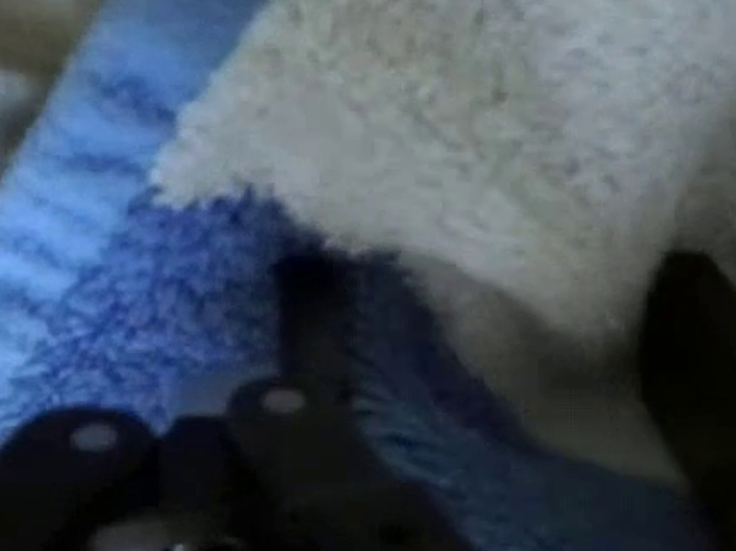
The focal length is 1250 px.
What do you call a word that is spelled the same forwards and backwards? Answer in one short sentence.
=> It is called a palindrome.
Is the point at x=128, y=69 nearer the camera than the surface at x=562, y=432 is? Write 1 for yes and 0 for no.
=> 1
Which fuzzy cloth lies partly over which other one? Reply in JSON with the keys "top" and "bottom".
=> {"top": "white fuzzy cloth", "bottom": "blue fuzzy cloth"}
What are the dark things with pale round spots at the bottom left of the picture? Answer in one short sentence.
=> They look like parts of the black gripper, with pale round spots that may be screws or pins.
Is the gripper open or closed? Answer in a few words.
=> It looks open.
